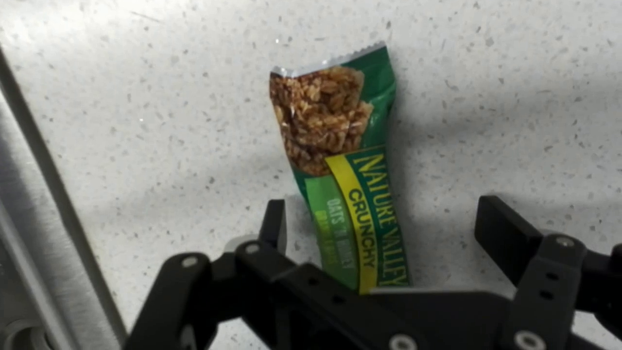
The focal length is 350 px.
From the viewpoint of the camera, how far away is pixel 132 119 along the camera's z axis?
16.3cm

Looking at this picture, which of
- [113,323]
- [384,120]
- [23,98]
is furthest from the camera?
[113,323]

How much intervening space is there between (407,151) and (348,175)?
0.036m

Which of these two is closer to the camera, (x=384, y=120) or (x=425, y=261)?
(x=384, y=120)

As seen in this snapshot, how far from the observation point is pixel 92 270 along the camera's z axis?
188 millimetres

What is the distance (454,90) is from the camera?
5.92 inches

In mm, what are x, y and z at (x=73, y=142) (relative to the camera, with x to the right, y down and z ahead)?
(-114, -14, 168)

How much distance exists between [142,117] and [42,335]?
14.8cm

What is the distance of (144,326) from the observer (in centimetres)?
8.1

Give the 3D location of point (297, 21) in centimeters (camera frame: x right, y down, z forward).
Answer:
(-0.7, -6.2, 14.6)

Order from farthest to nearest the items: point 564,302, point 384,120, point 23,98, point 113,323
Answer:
point 113,323 → point 23,98 → point 384,120 → point 564,302

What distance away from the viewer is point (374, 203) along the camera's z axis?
0.142 metres

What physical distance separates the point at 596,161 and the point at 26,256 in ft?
0.925

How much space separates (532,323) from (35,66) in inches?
8.09

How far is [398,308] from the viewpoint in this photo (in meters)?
0.088

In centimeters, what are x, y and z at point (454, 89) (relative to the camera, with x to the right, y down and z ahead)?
(5.9, -3.4, 15.0)

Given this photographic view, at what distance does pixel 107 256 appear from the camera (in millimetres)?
185

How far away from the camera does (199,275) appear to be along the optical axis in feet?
0.329

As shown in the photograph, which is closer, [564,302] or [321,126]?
[564,302]

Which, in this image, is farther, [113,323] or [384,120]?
[113,323]

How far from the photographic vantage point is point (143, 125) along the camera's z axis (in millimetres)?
163

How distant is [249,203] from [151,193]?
48mm

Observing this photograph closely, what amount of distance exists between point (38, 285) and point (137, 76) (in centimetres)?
13.2
